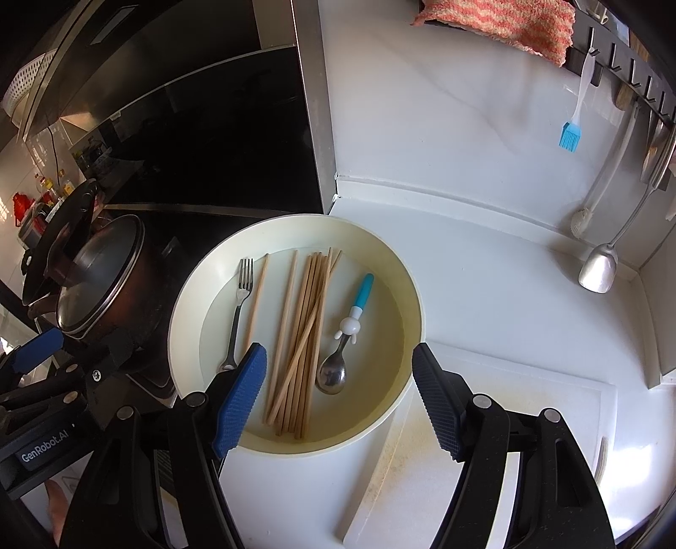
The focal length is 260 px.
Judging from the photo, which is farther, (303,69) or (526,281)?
(526,281)

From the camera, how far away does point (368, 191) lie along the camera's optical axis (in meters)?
0.448

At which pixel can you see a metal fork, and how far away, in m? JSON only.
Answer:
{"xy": [238, 308], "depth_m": 0.327}

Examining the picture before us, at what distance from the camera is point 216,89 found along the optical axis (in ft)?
0.841

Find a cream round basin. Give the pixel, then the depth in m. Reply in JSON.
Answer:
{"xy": [402, 272], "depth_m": 0.288}

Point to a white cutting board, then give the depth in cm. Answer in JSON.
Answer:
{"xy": [546, 390], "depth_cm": 24.6}

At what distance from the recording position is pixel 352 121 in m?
0.348

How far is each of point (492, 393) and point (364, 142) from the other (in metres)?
0.410

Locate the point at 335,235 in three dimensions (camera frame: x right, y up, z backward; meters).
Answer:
(-0.006, 0.071, -0.347)

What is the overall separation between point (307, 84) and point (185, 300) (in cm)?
31.5

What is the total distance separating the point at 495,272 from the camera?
361 millimetres

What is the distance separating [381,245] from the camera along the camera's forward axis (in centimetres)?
30.5

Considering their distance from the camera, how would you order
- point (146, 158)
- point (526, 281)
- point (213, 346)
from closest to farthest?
1. point (213, 346)
2. point (526, 281)
3. point (146, 158)

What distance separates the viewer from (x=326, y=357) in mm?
276

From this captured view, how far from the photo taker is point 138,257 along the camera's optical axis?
0.235 metres

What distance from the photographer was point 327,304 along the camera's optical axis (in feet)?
1.071

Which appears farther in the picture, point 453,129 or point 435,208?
point 435,208

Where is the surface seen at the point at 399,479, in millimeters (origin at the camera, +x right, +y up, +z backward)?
(65, -208, -221)

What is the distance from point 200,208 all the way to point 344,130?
1.158 ft

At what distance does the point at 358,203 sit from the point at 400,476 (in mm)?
433

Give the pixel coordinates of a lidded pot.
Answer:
(101,278)

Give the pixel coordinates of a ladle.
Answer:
(597, 270)
